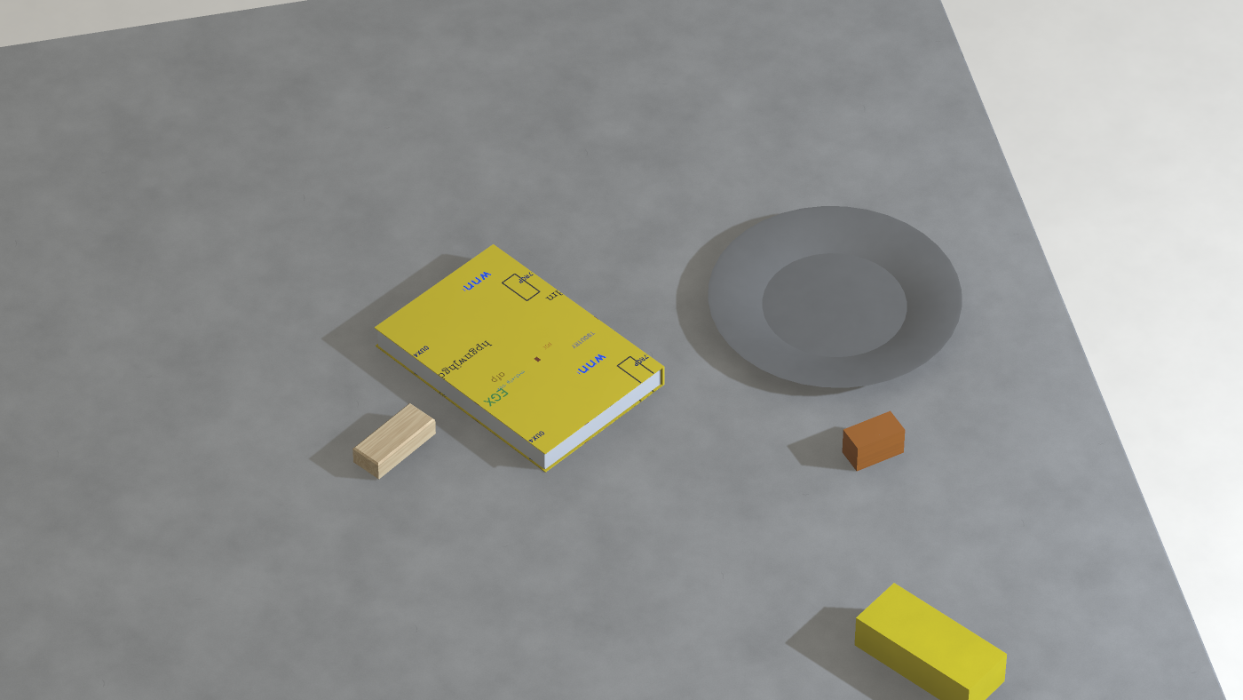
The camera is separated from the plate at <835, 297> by 3.9 metres.
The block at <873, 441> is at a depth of 3.8 metres.
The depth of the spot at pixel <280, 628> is 3.7 metres.
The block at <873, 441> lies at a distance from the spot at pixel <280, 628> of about 0.5 metres.
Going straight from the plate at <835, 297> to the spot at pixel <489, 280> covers 0.3 metres.
